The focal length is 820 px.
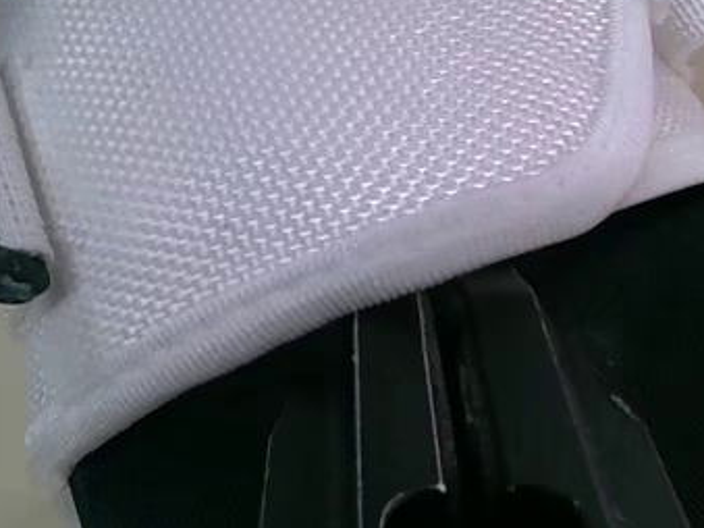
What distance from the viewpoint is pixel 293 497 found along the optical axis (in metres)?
0.061

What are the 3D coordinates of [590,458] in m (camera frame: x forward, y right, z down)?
(0.061, 0.018, 0.015)

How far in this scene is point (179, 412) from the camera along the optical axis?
0.084 m

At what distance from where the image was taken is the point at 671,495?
61 mm

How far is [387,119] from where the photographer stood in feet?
0.266

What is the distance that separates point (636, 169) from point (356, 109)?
30 mm

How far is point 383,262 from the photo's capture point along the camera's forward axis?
7.4 cm

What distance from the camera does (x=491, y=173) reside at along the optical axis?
0.254 feet

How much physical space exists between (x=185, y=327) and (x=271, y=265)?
10 millimetres

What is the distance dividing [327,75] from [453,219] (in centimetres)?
2.2

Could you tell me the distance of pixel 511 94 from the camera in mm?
84

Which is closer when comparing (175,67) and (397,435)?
(397,435)

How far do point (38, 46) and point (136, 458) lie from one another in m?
0.051

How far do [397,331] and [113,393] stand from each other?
0.030 metres

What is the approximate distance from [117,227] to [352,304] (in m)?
0.028

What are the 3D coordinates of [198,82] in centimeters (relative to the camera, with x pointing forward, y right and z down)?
(8.8, -1.7, -2.0)

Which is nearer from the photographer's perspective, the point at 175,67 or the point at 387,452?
the point at 387,452

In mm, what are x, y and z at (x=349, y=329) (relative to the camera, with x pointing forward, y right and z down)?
(75, 0, 6)

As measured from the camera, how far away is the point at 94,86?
9.3cm

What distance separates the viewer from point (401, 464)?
6.1 cm
